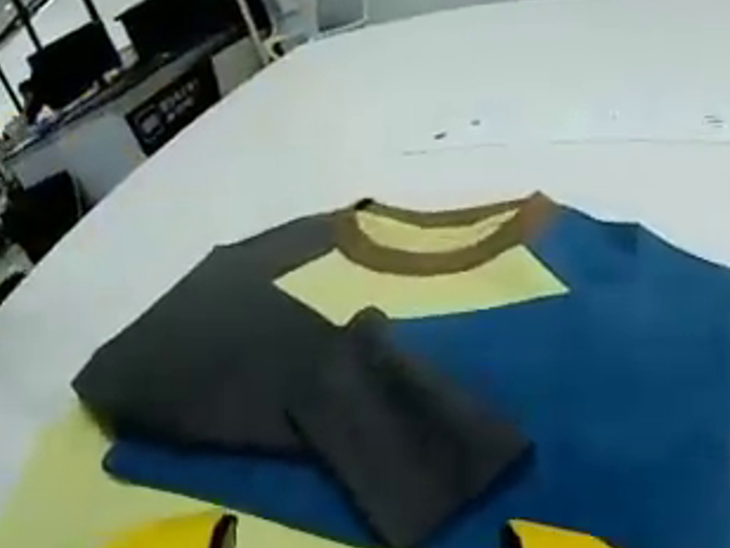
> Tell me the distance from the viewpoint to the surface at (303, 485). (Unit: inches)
7.5
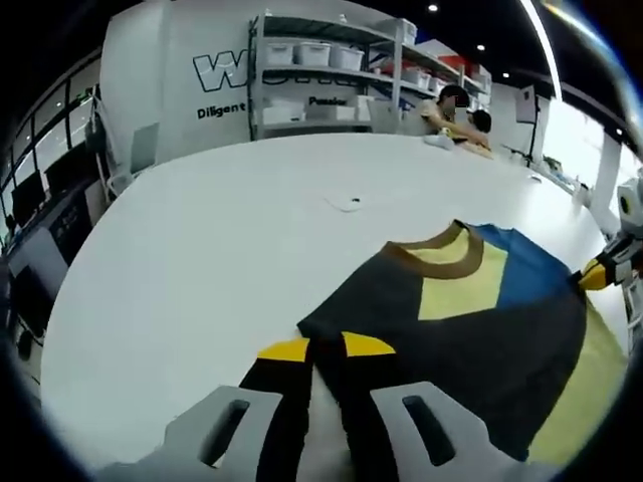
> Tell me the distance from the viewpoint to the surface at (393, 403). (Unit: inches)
2.1
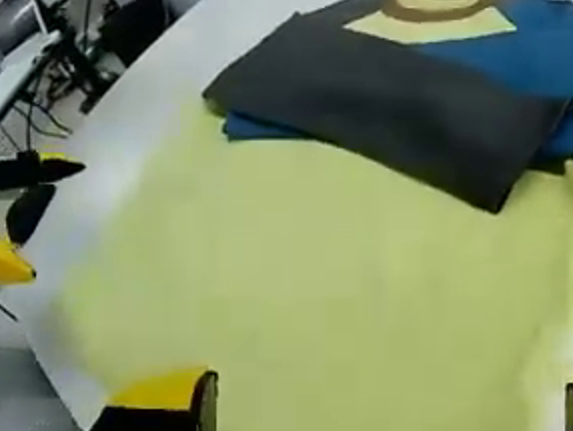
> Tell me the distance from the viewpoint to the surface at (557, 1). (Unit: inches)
9.9
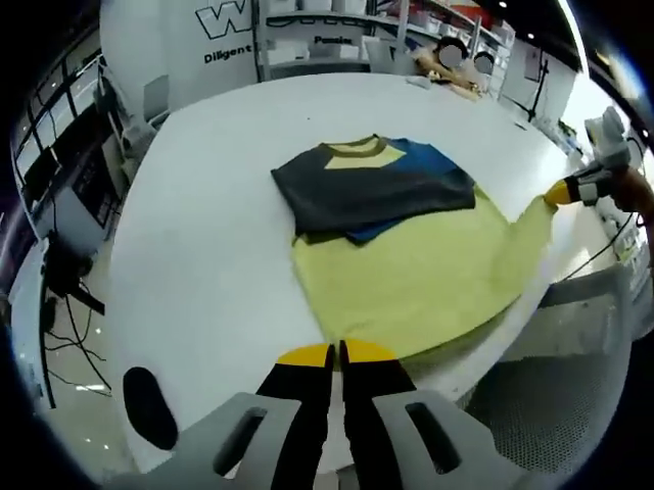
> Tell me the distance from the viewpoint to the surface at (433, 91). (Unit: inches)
32.1
